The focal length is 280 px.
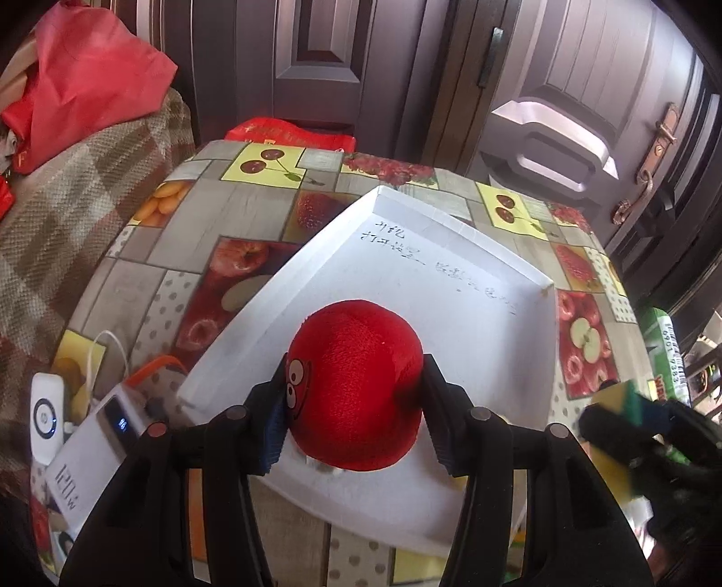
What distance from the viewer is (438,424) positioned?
7.9 centimetres

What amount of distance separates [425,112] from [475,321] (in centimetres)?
49.7

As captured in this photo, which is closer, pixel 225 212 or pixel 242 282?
pixel 242 282

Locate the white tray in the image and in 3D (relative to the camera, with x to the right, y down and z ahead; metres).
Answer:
(451,289), at (0.100, -0.006, 0.284)

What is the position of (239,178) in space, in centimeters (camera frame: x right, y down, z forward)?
(-16.8, -16.5, 34.5)

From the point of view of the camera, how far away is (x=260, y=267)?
0.884ft

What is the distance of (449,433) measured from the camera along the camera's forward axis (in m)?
0.070

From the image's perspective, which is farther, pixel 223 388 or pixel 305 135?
pixel 305 135

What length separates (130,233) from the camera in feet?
0.863

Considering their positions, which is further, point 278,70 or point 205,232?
point 278,70

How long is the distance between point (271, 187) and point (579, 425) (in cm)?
48.4

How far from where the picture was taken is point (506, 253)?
0.289 metres

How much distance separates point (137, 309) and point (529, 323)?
1.391 ft

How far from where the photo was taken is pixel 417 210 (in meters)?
0.310

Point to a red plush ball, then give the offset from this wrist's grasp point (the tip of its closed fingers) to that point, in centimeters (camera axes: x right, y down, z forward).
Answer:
(356, 384), offset (0.0, -0.8, -5.0)

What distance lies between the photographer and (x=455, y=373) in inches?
9.08

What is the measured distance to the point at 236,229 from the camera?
294 millimetres

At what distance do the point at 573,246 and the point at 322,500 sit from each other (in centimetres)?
52.1

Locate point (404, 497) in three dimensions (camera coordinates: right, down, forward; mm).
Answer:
(34, 148, 161)
